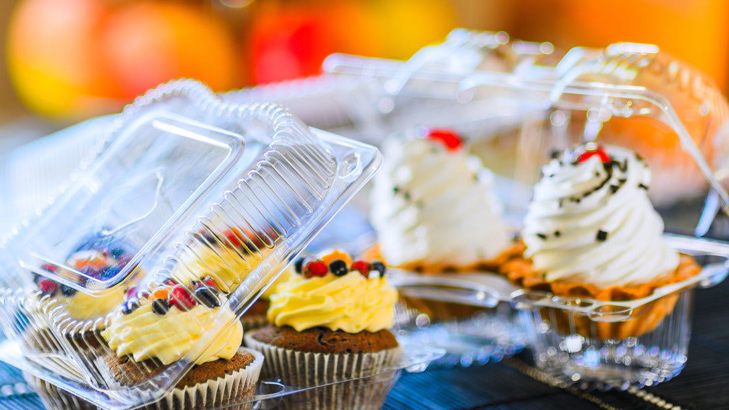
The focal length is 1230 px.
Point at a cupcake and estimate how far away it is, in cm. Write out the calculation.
Pixel: (599, 240)
Edges: (565, 151), (632, 336)
Apparent span = sqrt((632 - 565)^2 + (336 - 151)^2) = 197 px
True span: about 8.5 cm
Distance = focal length * true span / apparent span = 1230 * 8.5 / 197 = 53.1 cm
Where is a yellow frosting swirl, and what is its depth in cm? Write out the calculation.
Pixel: (173, 334)
Edges: (101, 333), (242, 336)
Apparent span = sqrt((242 - 101)^2 + (336 - 333)^2) = 141 px
True span: about 5.3 cm
Distance = focal length * true span / apparent span = 1230 * 5.3 / 141 = 46.2 cm
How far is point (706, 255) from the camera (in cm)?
55.3
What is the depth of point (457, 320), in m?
0.60
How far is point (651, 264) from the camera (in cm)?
52.9
